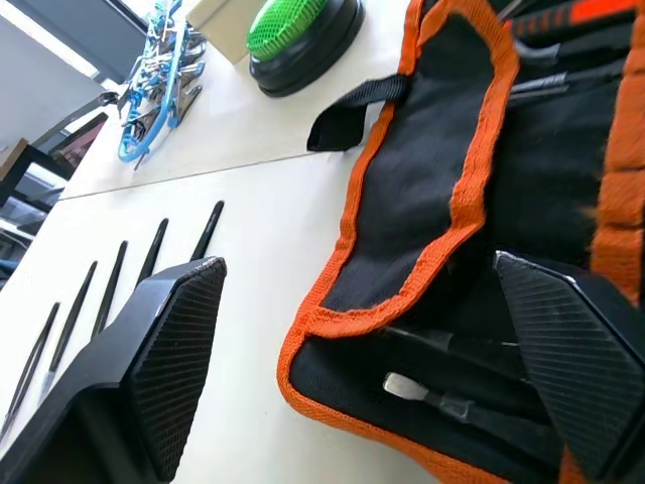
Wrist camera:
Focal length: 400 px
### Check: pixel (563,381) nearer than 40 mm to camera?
No.

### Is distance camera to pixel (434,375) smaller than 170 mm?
Yes.

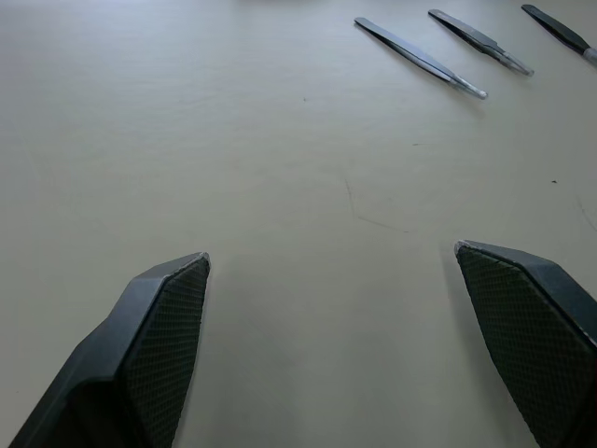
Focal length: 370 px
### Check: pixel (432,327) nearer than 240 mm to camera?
Yes.

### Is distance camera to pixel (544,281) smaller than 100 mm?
Yes.

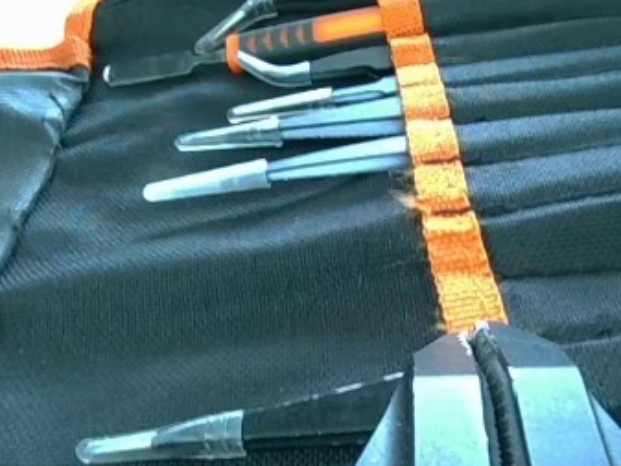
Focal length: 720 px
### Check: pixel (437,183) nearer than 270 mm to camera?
Yes.

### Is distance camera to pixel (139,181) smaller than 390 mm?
Yes.

